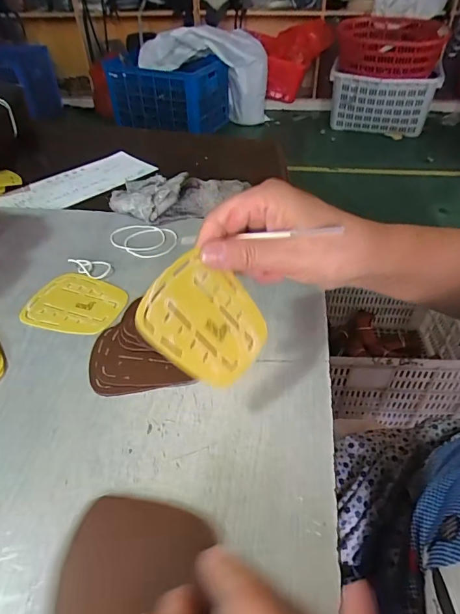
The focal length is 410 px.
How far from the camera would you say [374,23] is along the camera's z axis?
7.231 feet

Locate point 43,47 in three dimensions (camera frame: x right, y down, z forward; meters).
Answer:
(-0.991, -1.382, 2.205)

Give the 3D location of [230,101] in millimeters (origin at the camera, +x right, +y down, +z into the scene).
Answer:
(2, -1234, 2493)

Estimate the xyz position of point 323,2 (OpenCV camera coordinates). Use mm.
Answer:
(493, -1597, 2173)

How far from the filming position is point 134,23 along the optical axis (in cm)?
213.9

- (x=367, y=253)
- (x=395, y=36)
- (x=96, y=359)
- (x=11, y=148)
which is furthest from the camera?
(x=395, y=36)

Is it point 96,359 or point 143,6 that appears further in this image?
point 143,6

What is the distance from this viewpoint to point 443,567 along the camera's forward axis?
259mm

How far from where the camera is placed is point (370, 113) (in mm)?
2407

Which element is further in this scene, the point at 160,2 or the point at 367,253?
the point at 160,2

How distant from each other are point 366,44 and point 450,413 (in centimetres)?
197.8

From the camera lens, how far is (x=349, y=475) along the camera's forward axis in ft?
1.334

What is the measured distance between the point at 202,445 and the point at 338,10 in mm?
2692

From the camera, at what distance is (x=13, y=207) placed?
510mm

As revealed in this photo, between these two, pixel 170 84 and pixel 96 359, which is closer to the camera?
pixel 96 359

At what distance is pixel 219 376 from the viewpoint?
276mm

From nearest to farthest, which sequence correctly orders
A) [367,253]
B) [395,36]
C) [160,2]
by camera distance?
[367,253] < [160,2] < [395,36]

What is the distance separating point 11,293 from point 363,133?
2.549 meters

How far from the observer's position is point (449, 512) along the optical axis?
286 mm

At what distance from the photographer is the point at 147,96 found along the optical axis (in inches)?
87.25

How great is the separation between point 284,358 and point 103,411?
0.143 m

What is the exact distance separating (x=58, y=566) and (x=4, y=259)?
314 mm

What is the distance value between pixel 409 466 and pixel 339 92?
2.514 meters
